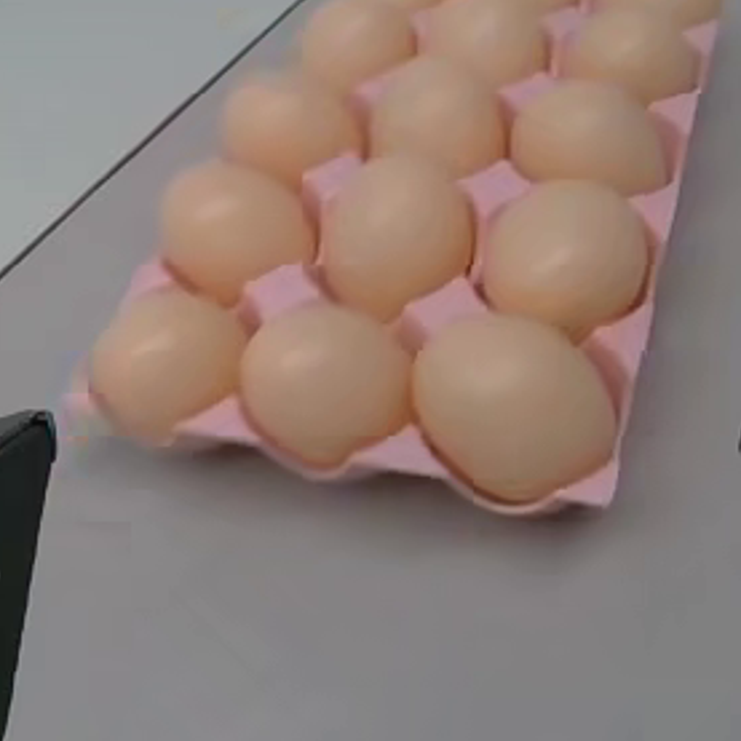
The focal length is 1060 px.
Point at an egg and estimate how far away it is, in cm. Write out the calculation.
Pixel: (512, 405)
Opposite edges: (467, 319), (557, 489)
Span in pixels = √((557 − 467)² + (489 − 319)²) = 192 px
Actual span ≈ 4.4 cm
Depth = focal length × actual span ÷ span in pixels = 1060 × 4.4 ÷ 192 = 24.3 cm
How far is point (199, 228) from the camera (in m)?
0.276
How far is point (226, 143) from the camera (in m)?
0.308
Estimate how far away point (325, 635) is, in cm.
22.9
